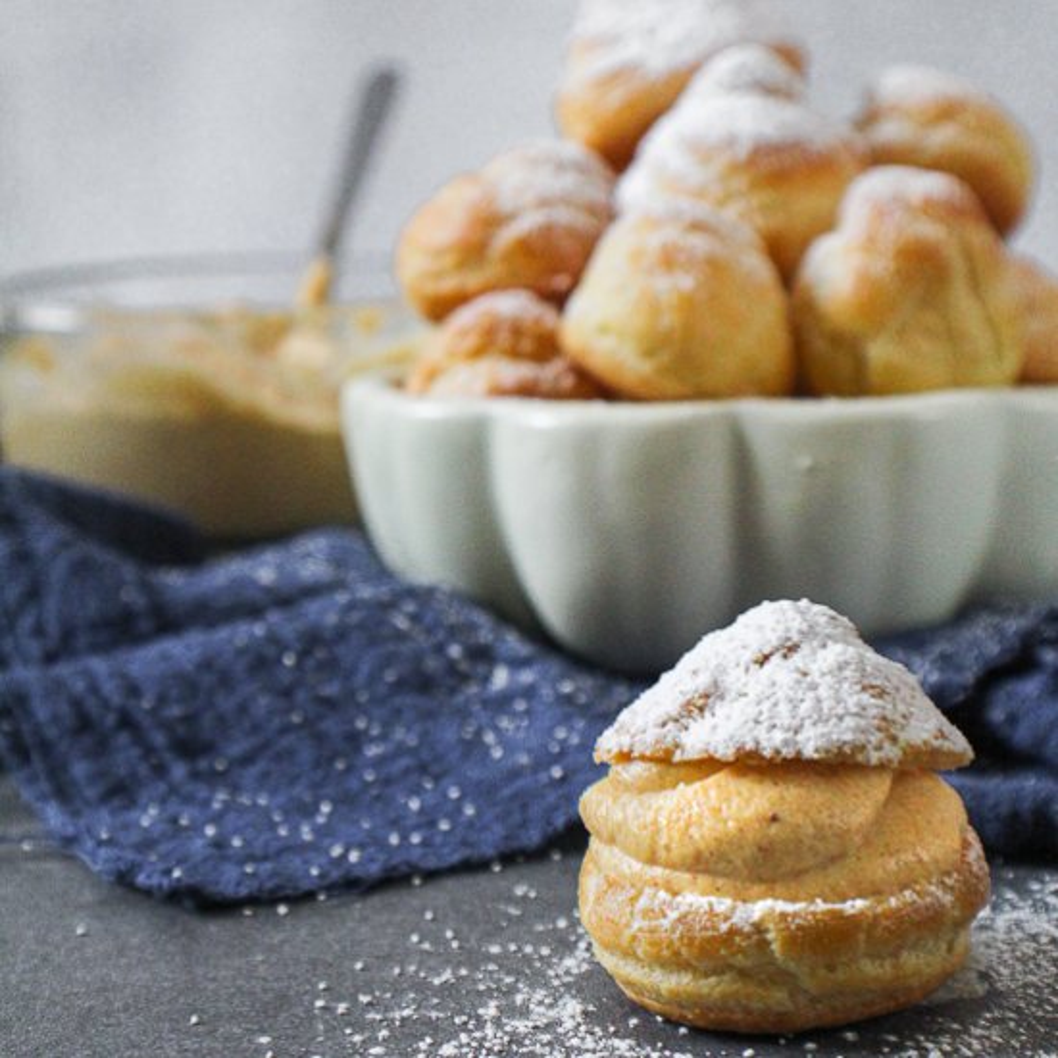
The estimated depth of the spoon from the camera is 74 centimeters.
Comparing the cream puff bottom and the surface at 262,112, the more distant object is the surface at 262,112.
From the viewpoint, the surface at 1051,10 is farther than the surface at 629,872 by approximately 47 centimeters.
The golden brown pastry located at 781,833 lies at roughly 32 centimeters from the camera.
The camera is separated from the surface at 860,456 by 45 centimeters.
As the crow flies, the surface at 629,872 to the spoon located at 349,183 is 45 centimeters.
